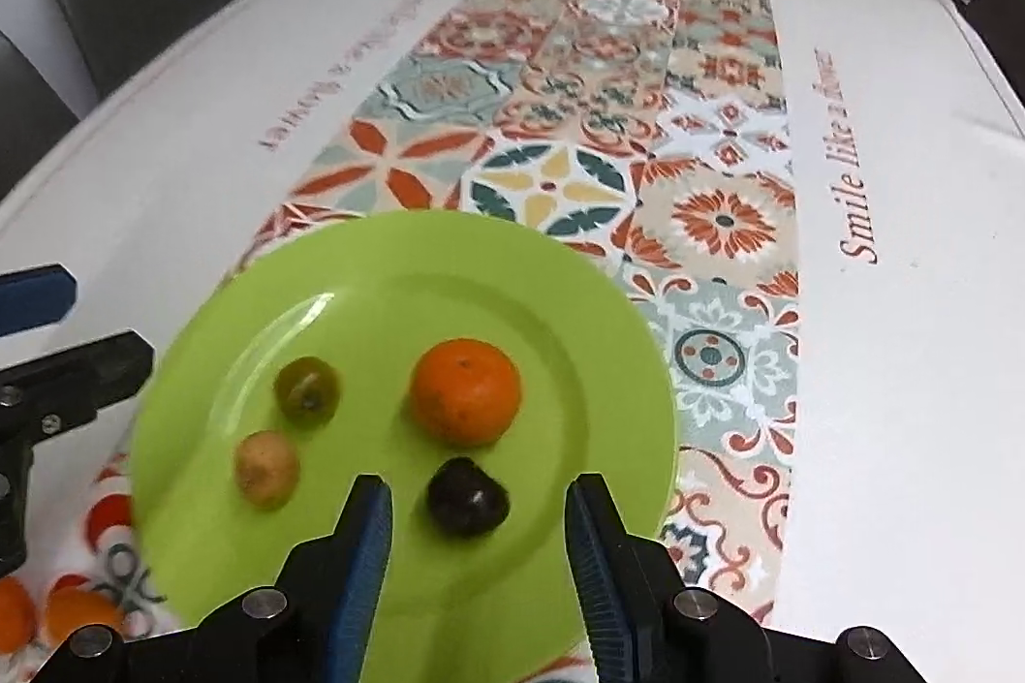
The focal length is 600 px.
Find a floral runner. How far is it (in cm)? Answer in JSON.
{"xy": [596, 99], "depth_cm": 37.7}
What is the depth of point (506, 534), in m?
0.204
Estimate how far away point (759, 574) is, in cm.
19.0
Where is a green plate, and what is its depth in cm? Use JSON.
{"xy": [472, 614], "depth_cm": 18.1}
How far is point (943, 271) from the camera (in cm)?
26.8
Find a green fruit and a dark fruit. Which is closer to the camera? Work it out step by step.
Green fruit: pixel (305, 388), depth ≈ 22.2 cm
Dark fruit: pixel (467, 501), depth ≈ 19.3 cm
Compare the depths: 19.3 < 22.2
Closer to the camera: dark fruit
